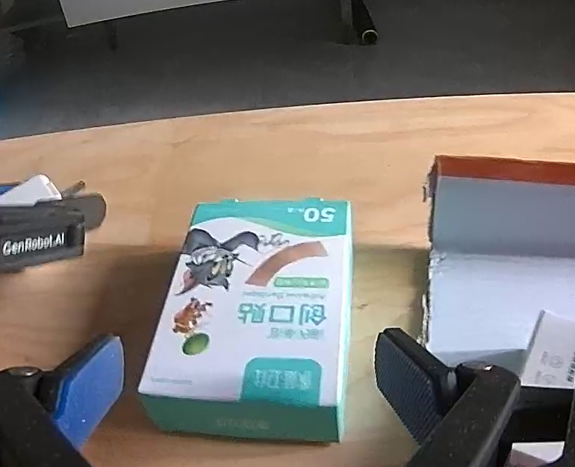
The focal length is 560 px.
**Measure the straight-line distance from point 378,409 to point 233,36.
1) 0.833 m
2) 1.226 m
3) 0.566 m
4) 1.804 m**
2)

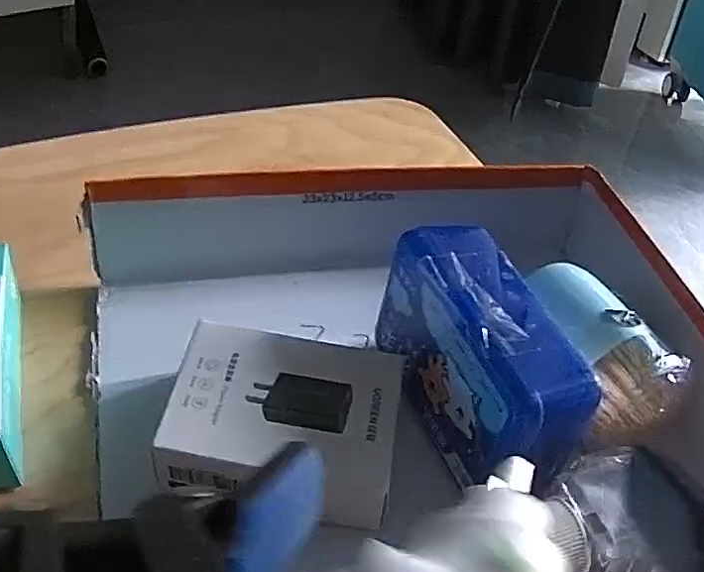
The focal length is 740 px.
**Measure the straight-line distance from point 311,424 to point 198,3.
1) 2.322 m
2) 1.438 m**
2)

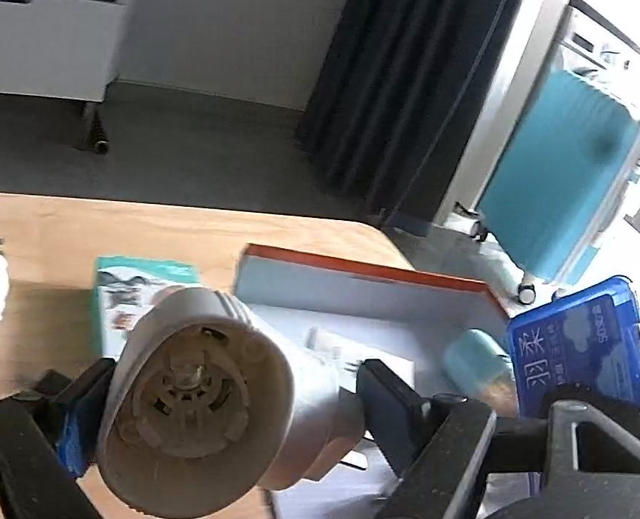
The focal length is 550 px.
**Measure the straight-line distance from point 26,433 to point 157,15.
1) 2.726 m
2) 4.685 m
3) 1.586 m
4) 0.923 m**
3)

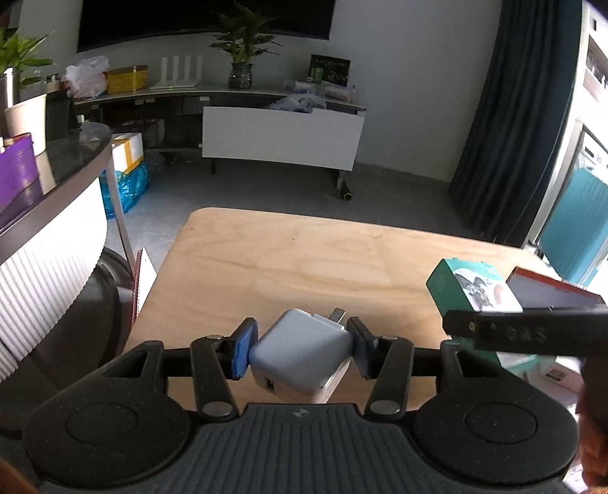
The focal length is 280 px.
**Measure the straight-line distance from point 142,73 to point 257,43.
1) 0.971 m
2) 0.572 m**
2)

